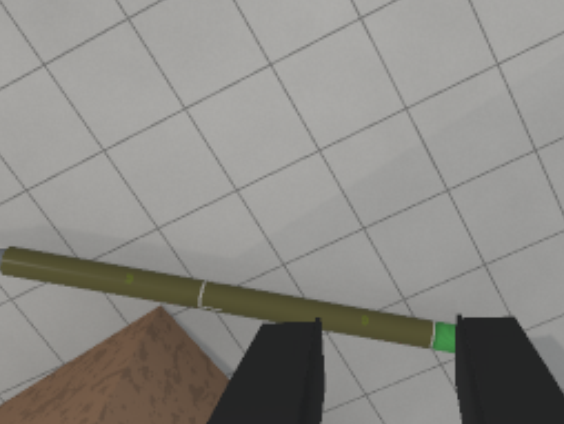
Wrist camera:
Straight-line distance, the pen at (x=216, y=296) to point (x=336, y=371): 4.3 centimetres.
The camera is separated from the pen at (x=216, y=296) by 18.9 centimetres.
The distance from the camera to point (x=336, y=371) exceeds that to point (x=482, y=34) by 4.4 centimetres.
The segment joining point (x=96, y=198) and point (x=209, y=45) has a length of 5.1 centimetres.
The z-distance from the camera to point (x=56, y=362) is 21.3 centimetres.
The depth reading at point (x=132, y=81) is 17.5 centimetres.
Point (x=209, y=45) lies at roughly 16.9 centimetres from the camera.
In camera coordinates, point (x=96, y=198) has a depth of 18.9 centimetres.
